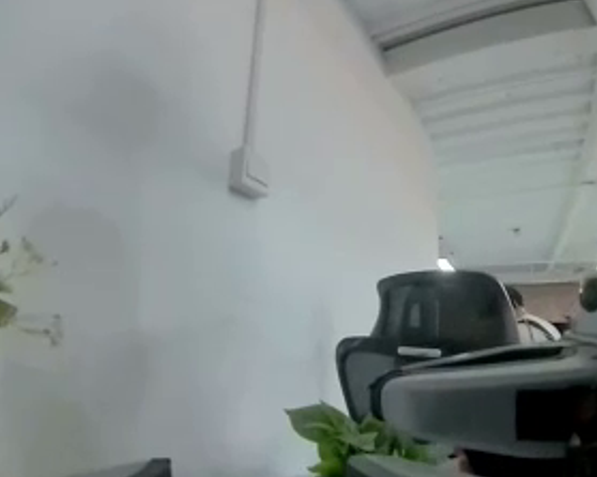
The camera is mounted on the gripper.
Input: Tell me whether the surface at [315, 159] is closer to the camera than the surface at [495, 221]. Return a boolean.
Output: true
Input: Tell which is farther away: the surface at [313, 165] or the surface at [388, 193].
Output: the surface at [388, 193]
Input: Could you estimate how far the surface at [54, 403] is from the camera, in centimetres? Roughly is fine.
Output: around 32 cm
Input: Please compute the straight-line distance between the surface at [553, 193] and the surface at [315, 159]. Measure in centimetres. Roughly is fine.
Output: around 367 cm
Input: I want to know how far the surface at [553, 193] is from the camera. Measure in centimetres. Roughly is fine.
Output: around 327 cm
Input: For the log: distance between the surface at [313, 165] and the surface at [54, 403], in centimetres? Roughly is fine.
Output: around 84 cm
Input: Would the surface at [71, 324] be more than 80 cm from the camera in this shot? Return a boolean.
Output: false
